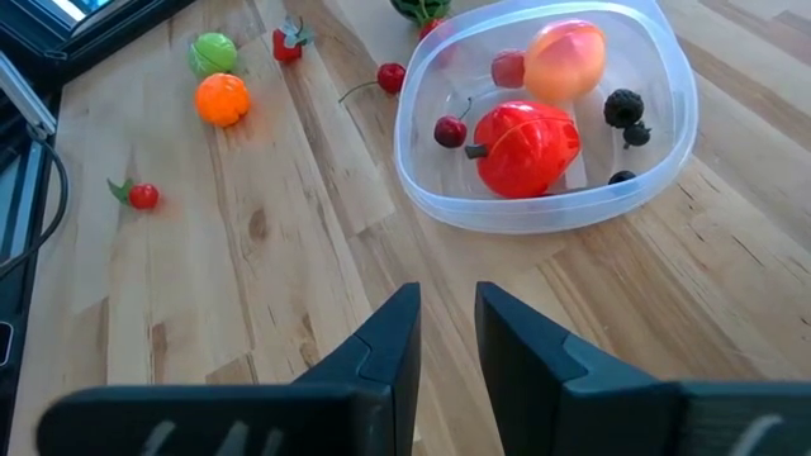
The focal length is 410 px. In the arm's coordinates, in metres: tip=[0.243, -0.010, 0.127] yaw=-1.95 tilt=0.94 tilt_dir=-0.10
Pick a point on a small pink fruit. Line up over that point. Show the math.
Small pink fruit: at (508, 62)
Spot straight below the gripper: (521, 387)
Gap right in the picture ≈ 0.023 m, after correcting for the viewing angle (in raw pixels, the point is left of the landing spot)
Gap up in the picture ≈ 0.231 m
Picture right, in the arm's axes = (cos(yaw), sin(yaw)) = (cos(-1.95), sin(-1.95)) = (-0.370, -0.929)
Picture up, in the arm's axes = (-sin(yaw), cos(yaw)) = (0.929, -0.370)
Move = gap right × picture right + gap up × picture up = 0.023 × (-0.370, -0.929) + 0.231 × (0.929, -0.370) = (0.206, -0.107) m
Goal = tip + move = (0.243, -0.010) + (0.206, -0.107) = (0.449, -0.117) m
Distance to move = √(0.206² + (-0.107)²) = 0.232 m
Lined up already (within 0.02 m)? 0.232 ≥ 0.02, so no
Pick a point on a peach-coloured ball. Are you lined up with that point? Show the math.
Peach-coloured ball: at (564, 57)
Spot straight below the gripper: (521, 387)
Gap right in the picture ≈ 0.058 m
Gap up in the picture ≈ 0.190 m
Picture right, in the arm's axes = (cos(yaw), sin(yaw)) = (cos(-1.95), sin(-1.95)) = (-0.370, -0.929)
Picture up, in the arm's axes = (-sin(yaw), cos(yaw)) = (0.929, -0.370)
Move = gap right × picture right + gap up × picture up = 0.058 × (-0.370, -0.929) + 0.190 × (0.929, -0.370) = (0.155, -0.124) m
Goal = tip + move = (0.243, -0.010) + (0.155, -0.124) = (0.398, -0.134) m
Distance to move = √(0.155² + (-0.124)²) = 0.198 m
Lined up (within 0.02 m)? 0.198 ≥ 0.02, so no
